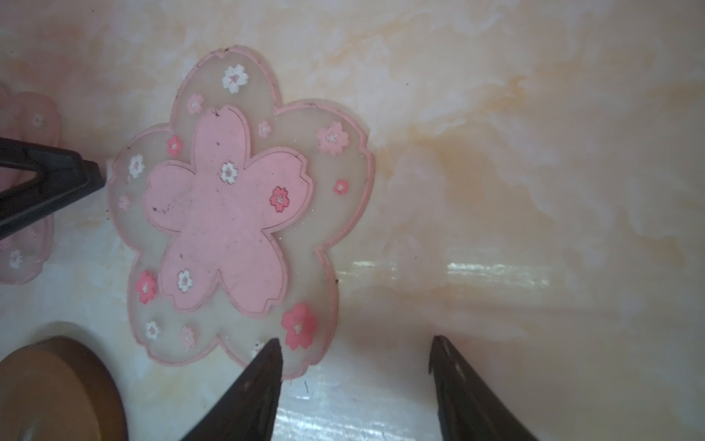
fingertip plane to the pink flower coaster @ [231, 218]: 1.9 in
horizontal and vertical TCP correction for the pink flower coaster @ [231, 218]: 2.4 in left; 1.1 in up
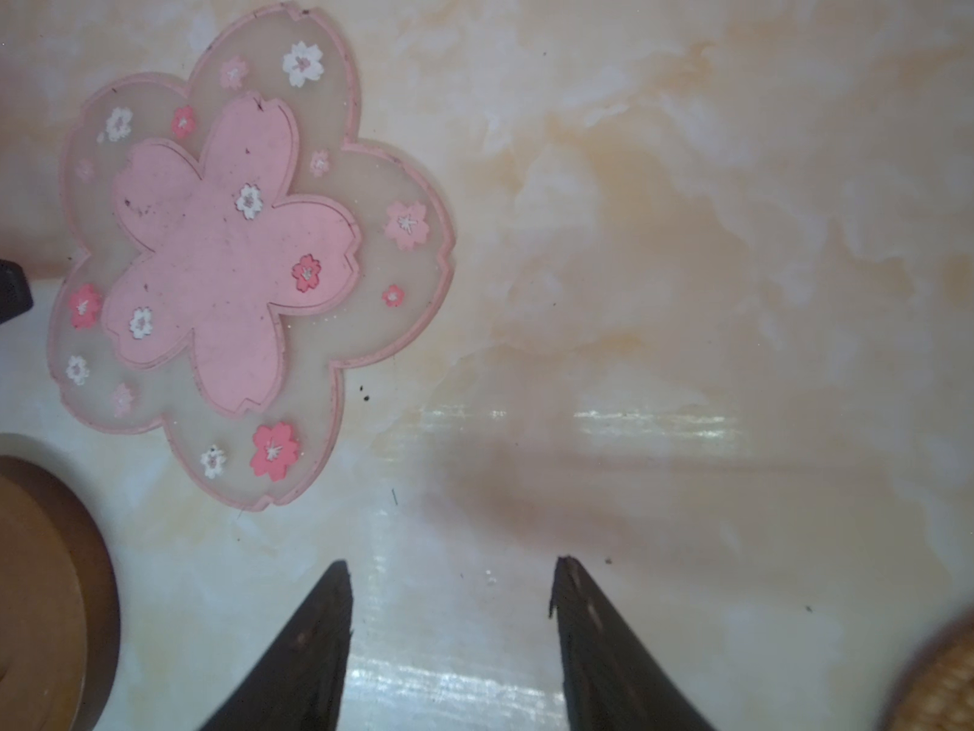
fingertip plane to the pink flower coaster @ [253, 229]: 3.2 in
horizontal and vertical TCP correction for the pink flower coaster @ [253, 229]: 2.6 in left; 2.3 in up
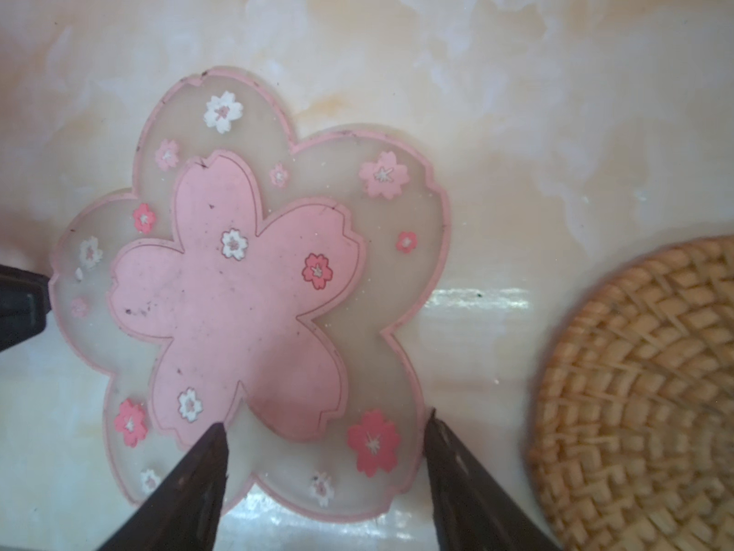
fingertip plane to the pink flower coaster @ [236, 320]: 1.1 in
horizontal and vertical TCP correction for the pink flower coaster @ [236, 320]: 1.2 in left; 0.8 in up
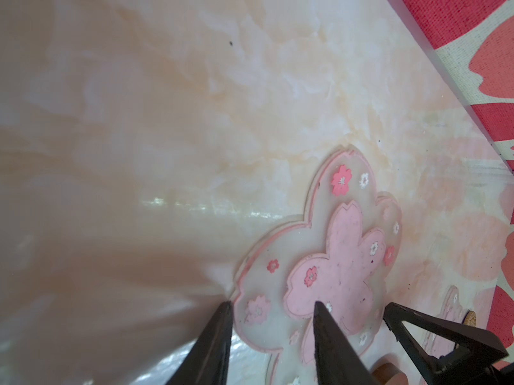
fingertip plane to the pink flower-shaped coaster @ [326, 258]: 1.6 in
